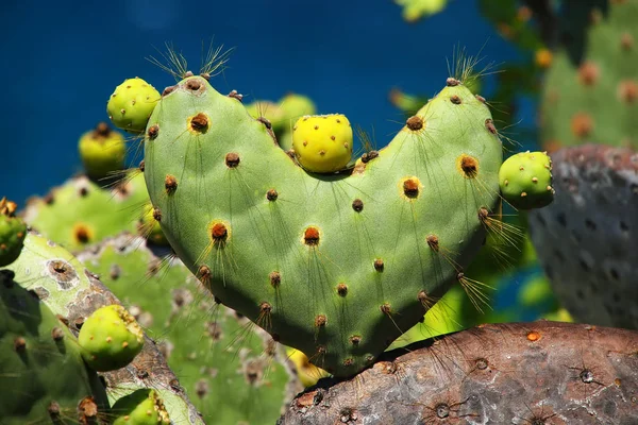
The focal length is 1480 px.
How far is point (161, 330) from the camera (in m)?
1.312
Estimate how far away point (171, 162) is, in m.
1.027
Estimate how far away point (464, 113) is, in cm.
107.0
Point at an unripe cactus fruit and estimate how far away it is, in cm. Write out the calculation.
Location: (110, 338)
Endpoints: (93, 368), (127, 311)
Size in pixels = √((127 - 93)² + (368 - 311)²) = 66 px
True size ≈ 4.3 cm
Distance from the camera = focal length · true size / size in pixels = 1480 · 4.3 / 66 = 96.4 cm
